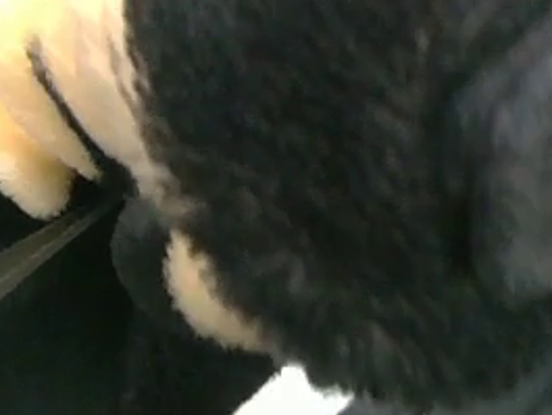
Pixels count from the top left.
Looking at this photo, what's the depth of the spot at pixel column 107, row 255 in centimeters?
=> 13.8 cm
Looking at this photo, what's the depth of the spot at pixel column 382, row 411 in centimeters?
=> 40.4 cm
Looking at this photo, what's the depth of the spot at pixel column 367, row 407 in centimeters?
=> 40.1 cm
Looking at this photo, what's the depth of the spot at pixel column 98, row 361 in centimeters?
=> 13.6 cm
Looking at this photo, what's the depth of the spot at pixel column 76, row 288 in centimeters?
=> 12.6 cm
